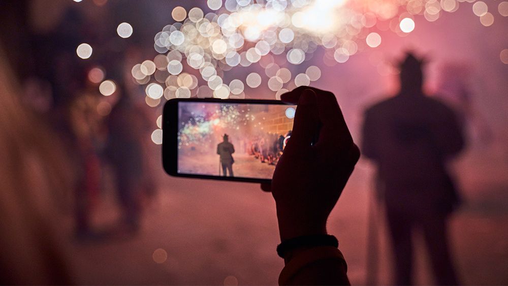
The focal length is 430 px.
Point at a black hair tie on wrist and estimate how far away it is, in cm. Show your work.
Pixel: (306, 243)
Edges: (277, 247), (336, 238)
Size in pixels = sqrt((336 - 277)**2 + (247 - 238)**2) = 60 px
Actual size ~ 5.9 cm
Distance from the camera = focal length * actual size / size in pixels = 430 * 5.9 / 60 = 42.3 cm
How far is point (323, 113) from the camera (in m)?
0.466
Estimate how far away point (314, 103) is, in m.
0.457
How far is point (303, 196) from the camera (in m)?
0.445
